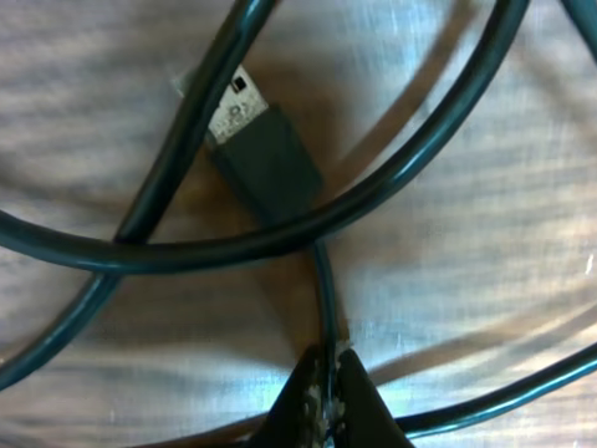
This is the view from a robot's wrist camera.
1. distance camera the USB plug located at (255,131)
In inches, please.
Close to 2.9 inches.
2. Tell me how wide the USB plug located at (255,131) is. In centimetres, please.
About 1.6 centimetres, judging by the image.
